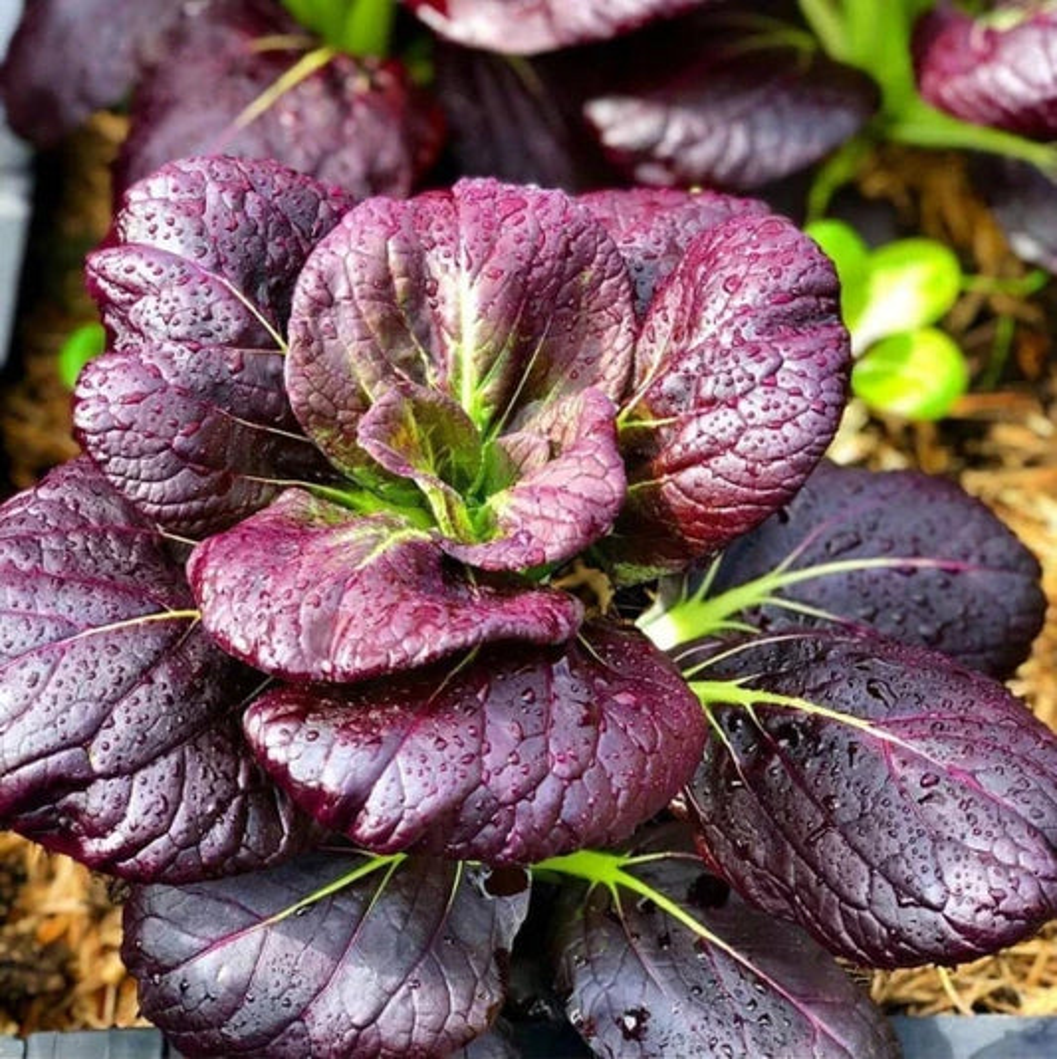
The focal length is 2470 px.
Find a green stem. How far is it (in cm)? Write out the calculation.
Pixel: (754, 595)
Opposite edges: (639, 627), (948, 564)
Size in pixels = sqrt((948 - 639)^2 + (627 - 564)^2) = 315 px
Real size: about 6.4 cm
Distance from the camera = focal length * real size / size in pixels = 2470 * 6.4 / 315 = 50.2 cm
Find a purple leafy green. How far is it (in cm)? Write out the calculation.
Pixel: (488, 748)
Opposite edges: (270, 768), (703, 732)
Size in pixels = sqrt((703 - 270)^2 + (768 - 732)^2) = 434 px
Real size: about 7.2 cm
Distance from the camera = focal length * real size / size in pixels = 2470 * 7.2 / 434 = 41.0 cm
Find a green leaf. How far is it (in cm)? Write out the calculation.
Pixel: (913, 373)
Opposite edges: (851, 381), (968, 369)
Size in pixels = sqrt((968 - 851)^2 + (381 - 369)^2) = 118 px
Real size: about 3.0 cm
Distance from the camera = focal length * real size / size in pixels = 2470 * 3.0 / 118 = 62.8 cm
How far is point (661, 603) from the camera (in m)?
0.505
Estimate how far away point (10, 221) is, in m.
0.647
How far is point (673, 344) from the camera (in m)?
0.446
